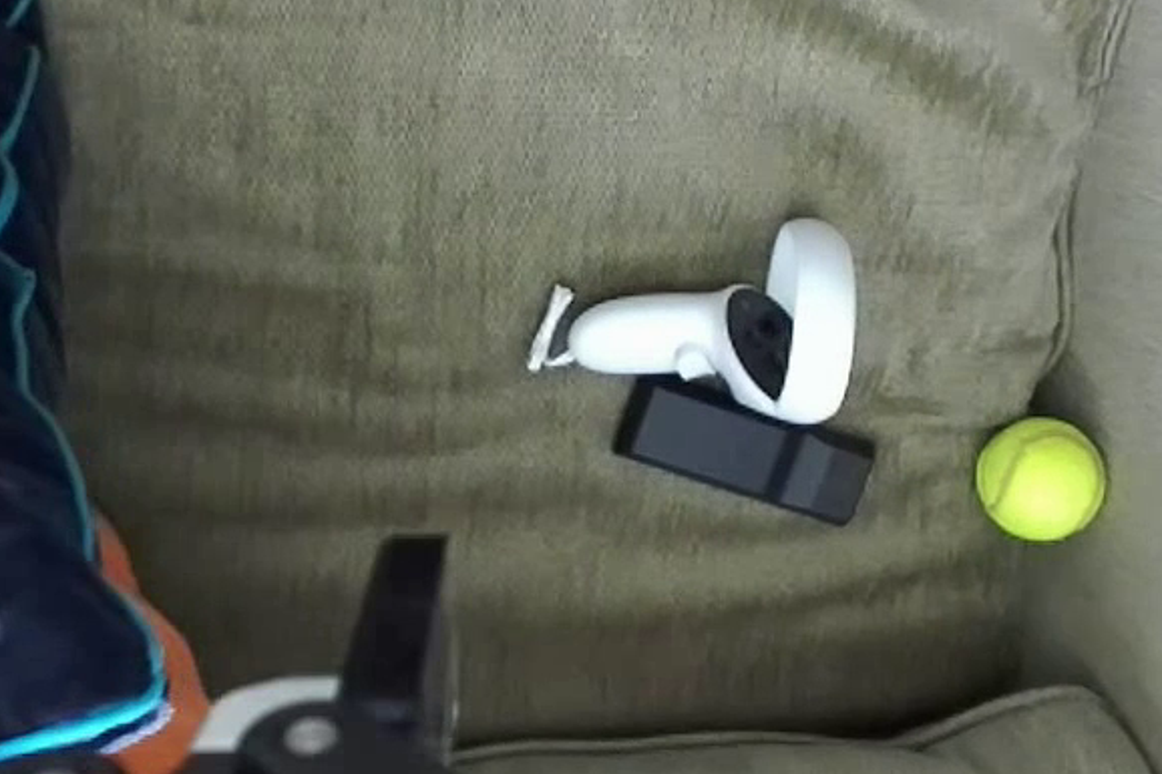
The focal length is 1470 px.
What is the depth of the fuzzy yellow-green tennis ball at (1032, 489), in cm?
73.5
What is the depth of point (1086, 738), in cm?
72.9
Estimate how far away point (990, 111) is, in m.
0.715
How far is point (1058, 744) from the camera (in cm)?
72.6
